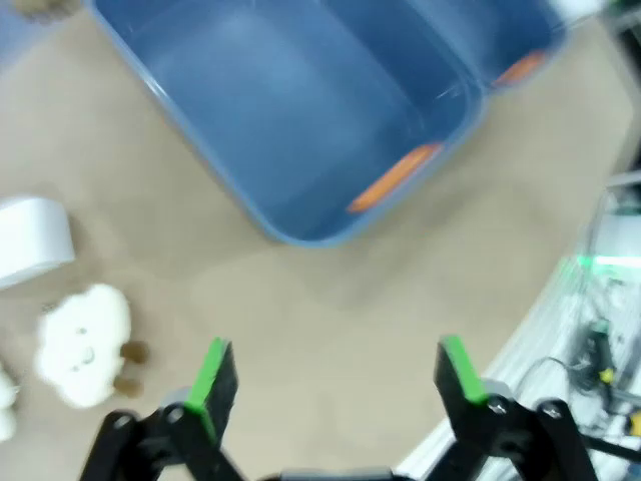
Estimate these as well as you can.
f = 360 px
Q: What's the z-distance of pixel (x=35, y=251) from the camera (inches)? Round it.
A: Around 8 in.
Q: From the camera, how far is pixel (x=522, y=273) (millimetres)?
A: Estimated at 383 mm.
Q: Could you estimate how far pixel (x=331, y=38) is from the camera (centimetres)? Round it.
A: The depth is 32 cm.
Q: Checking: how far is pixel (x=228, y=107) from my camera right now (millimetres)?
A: Depth: 294 mm.
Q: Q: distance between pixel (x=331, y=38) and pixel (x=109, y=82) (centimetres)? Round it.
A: 22 cm or so.
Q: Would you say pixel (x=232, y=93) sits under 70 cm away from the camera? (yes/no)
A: yes
